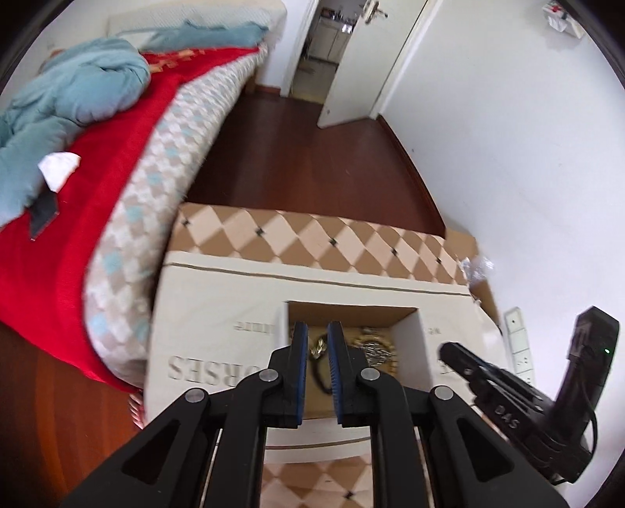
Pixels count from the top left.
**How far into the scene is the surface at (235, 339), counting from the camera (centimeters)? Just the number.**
27.6

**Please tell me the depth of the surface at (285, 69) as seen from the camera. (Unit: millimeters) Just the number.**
1532

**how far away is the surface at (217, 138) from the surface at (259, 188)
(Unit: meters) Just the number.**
0.523

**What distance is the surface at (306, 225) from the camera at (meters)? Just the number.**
0.403

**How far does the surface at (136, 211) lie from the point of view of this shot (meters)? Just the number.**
0.300

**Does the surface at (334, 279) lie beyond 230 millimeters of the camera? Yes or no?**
yes

